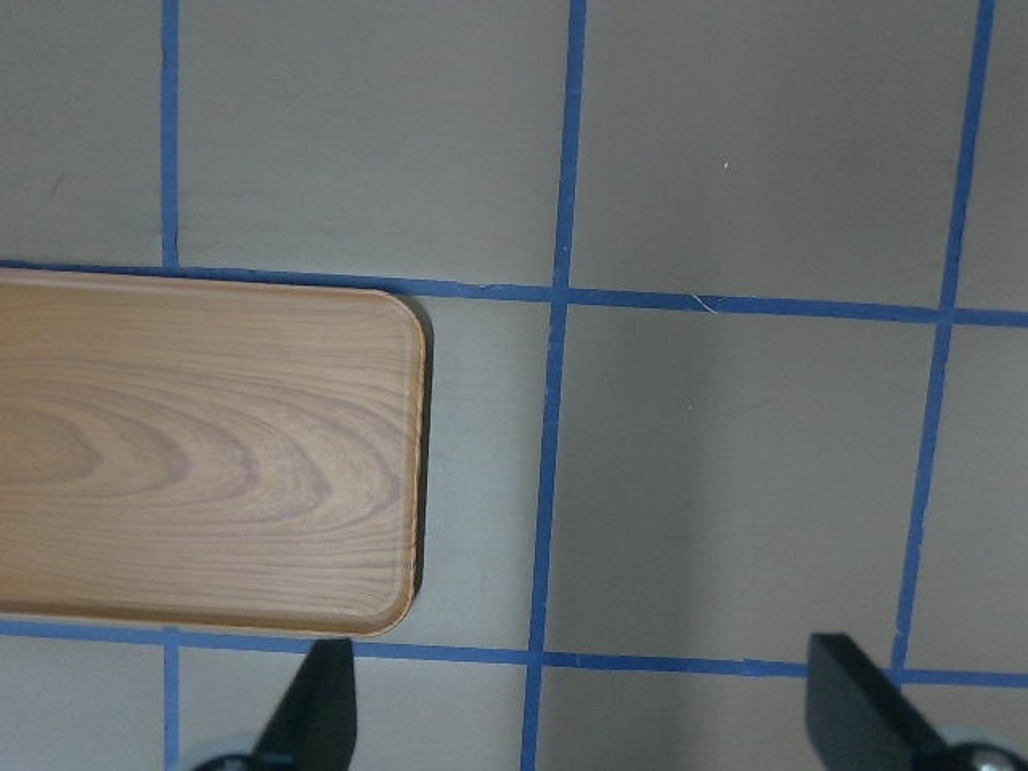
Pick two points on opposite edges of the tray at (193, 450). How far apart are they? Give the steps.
Real size ≈ 22.8 cm
Edge pixels: (198, 626), (218, 283)
Size in the image = √((218 - 198)² + (626 - 283)²) = 344 px
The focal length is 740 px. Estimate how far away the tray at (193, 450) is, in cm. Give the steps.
Depth = focal length · real size / size in the image = 740 · 22.8 / 344 = 49.0 cm
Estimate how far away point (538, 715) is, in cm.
50.7
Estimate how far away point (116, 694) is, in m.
0.505
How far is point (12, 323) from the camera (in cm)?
47.3
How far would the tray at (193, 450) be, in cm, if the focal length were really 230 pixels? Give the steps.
Depth = focal length · real size / size in the image = 230 · 22.8 / 344 = 15.2 cm
